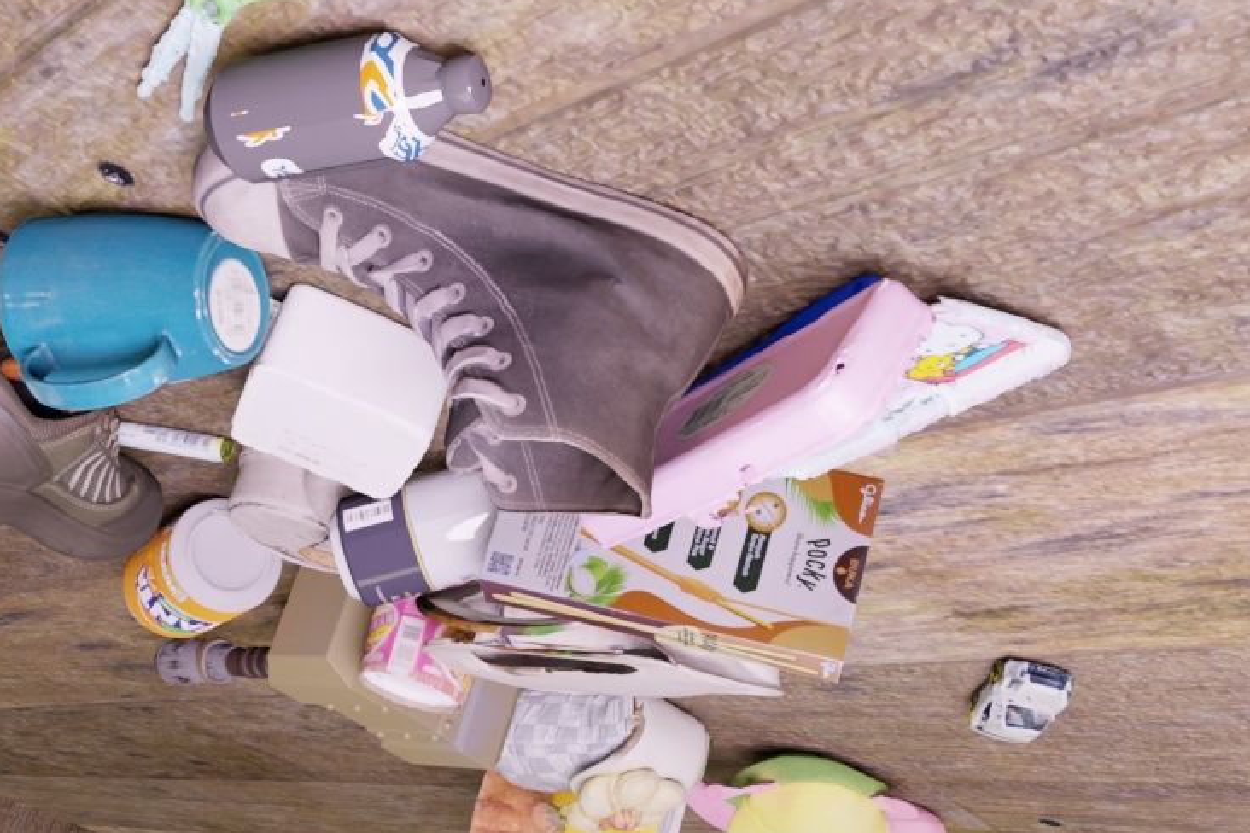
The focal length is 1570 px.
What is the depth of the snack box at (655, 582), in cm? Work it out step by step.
Endpoints: (495, 518), (857, 607)
Real size ≈ 19.1 cm
Size in the image = sqrt((857 - 495)^2 + (607 - 518)^2) = 373 px
Depth = focal length * real size / size in the image = 1570 * 19.1 / 373 = 80.4 cm
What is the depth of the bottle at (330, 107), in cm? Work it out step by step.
Endpoints: (204, 123), (491, 83)
Real size ≈ 10.7 cm
Size in the image = sqrt((491 - 204)^2 + (123 - 83)^2) = 290 px
Depth = focal length * real size / size in the image = 1570 * 10.7 / 290 = 57.9 cm
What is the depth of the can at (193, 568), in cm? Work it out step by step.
Endpoints: (144, 627), (248, 538)
Real size ≈ 9.7 cm
Size in the image = sqrt((248 - 144)^2 + (627 - 538)^2) = 137 px
Depth = focal length * real size / size in the image = 1570 * 9.7 / 137 = 111.2 cm
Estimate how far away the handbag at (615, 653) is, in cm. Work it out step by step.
Endpoints: (419, 598), (774, 695)
Real size ≈ 21.3 cm
Size in the image = sqrt((774 - 419)^2 + (695 - 598)^2) = 368 px
Depth = focal length * real size / size in the image = 1570 * 21.3 / 368 = 90.9 cm
